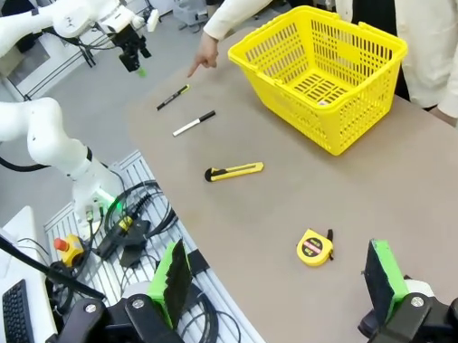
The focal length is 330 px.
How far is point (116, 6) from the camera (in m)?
0.726
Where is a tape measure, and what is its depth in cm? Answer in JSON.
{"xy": [315, 249], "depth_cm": 57.1}
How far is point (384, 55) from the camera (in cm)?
68.0
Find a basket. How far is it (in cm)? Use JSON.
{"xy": [319, 73], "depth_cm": 90.1}
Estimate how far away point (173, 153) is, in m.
0.865
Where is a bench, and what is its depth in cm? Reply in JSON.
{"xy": [418, 192], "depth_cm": 60.7}
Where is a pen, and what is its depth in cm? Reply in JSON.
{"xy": [172, 98], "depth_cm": 103.6}
